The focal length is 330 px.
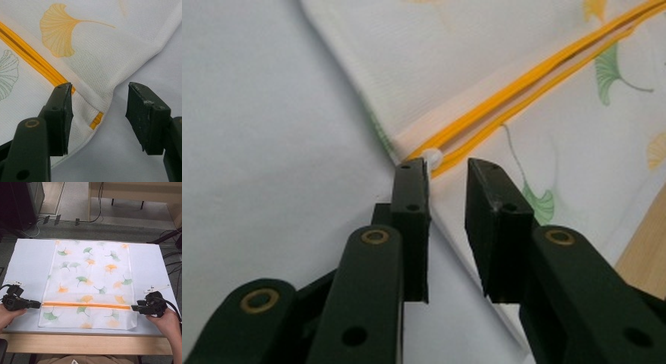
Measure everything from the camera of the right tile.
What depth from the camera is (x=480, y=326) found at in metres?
0.145

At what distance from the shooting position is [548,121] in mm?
191

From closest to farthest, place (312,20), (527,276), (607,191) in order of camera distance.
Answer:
1. (527,276)
2. (312,20)
3. (607,191)

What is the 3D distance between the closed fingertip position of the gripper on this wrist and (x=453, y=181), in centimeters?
3.3

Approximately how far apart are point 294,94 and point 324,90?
0.039ft

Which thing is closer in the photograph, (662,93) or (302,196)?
(302,196)

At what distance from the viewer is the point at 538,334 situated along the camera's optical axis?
0.071 meters

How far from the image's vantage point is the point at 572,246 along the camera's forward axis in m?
0.071

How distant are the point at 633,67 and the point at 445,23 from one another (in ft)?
0.558

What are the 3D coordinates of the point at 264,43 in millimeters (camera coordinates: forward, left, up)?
(122, 61, 53)

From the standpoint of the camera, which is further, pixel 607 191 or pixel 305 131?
pixel 607 191

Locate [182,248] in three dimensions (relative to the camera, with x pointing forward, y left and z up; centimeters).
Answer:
(9.9, 7.5, -2.0)

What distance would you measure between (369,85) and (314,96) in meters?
0.024

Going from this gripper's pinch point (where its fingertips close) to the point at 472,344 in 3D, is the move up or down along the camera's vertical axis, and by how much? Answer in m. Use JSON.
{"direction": "down", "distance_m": 0.068}

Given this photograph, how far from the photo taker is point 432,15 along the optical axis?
0.161m

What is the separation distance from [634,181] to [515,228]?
0.633ft

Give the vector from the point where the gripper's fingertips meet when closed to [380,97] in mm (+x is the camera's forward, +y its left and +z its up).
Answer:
(27, 25, 38)

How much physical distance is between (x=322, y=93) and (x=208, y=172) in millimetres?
50

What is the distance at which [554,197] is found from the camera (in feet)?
0.600

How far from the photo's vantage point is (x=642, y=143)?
239 mm

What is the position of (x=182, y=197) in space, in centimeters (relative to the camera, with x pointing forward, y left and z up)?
(10.1, 7.7, -0.5)

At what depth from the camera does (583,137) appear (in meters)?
0.206

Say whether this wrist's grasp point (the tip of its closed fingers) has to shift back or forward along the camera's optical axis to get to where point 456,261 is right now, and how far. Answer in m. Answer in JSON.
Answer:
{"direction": "forward", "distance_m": 0.033}

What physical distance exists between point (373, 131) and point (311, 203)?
4.0 cm

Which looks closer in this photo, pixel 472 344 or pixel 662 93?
pixel 472 344

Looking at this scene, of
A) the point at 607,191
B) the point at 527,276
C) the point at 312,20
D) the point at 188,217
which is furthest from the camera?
the point at 607,191

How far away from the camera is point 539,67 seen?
0.195 meters
